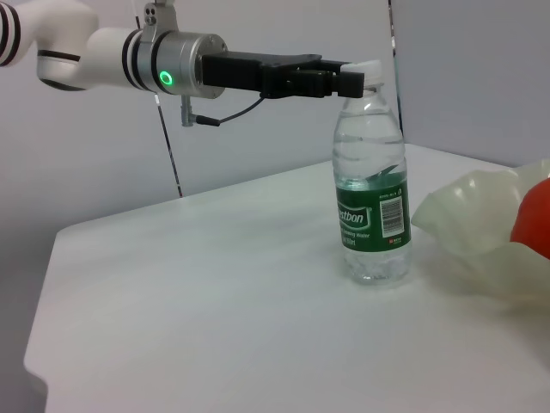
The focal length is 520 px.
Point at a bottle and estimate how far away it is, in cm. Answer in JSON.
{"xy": [369, 161], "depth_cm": 40.0}
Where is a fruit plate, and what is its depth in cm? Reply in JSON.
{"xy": [470, 214], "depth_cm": 48.5}
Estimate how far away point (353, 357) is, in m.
0.36
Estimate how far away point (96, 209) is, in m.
0.82
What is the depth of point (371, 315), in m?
0.41
